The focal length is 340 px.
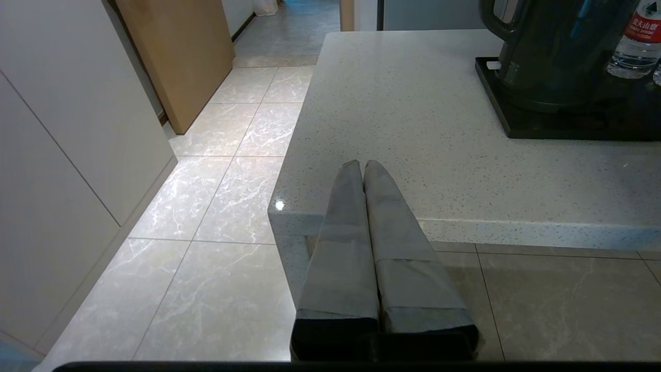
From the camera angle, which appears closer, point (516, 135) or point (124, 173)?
point (516, 135)

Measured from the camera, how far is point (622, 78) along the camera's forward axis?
0.56 meters

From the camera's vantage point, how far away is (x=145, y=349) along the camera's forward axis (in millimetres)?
1148

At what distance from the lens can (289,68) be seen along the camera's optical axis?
2.92m

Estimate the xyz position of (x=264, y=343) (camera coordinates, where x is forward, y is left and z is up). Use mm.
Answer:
(1134, 221, -513)

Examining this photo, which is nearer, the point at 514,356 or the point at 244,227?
the point at 514,356

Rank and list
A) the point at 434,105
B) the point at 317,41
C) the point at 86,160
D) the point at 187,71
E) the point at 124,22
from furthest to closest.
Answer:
1. the point at 317,41
2. the point at 187,71
3. the point at 124,22
4. the point at 86,160
5. the point at 434,105

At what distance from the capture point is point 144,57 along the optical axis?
5.994 feet

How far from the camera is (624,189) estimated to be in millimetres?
384

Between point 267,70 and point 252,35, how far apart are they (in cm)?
106.5

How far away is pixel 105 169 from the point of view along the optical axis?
1387 mm

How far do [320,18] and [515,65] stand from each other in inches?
157.80

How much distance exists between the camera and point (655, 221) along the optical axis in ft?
1.14

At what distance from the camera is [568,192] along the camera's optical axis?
38.6cm

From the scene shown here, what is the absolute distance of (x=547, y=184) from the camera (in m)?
0.40

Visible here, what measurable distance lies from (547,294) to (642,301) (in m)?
0.30

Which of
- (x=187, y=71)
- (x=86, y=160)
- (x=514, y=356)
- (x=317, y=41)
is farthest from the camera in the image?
(x=317, y=41)

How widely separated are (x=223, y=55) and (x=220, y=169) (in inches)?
56.82

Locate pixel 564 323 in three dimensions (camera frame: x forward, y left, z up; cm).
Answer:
(110.3, -78.2, -43.8)

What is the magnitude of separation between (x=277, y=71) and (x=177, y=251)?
6.447ft

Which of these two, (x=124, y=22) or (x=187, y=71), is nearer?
(x=124, y=22)

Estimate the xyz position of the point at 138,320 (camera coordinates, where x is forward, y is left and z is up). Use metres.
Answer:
(1.223, 0.700, -0.471)

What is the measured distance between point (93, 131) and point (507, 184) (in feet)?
4.89
